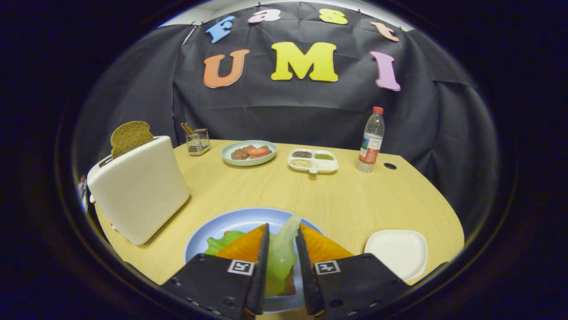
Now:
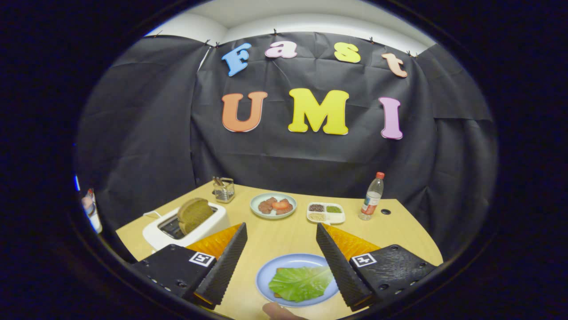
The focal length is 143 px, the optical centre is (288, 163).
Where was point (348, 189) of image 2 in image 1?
[342, 139]
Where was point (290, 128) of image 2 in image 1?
[273, 76]
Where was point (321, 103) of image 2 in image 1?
[306, 53]
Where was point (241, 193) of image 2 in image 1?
[218, 146]
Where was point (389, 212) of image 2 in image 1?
[395, 167]
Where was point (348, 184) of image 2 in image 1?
[342, 134]
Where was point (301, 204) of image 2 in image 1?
[285, 151]
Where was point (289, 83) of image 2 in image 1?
[271, 40]
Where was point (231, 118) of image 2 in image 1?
[212, 76]
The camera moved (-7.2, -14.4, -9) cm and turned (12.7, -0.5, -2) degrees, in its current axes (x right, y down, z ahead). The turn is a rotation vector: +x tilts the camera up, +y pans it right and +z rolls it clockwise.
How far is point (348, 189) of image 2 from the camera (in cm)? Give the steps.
Same point in image 1: (342, 139)
Lens distortion: too large to triangulate
Depth by eye: about 84.0 cm
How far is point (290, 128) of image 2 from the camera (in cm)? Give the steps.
Same point in image 1: (273, 76)
Lens distortion: too large to triangulate
Depth by eye: about 82.4 cm
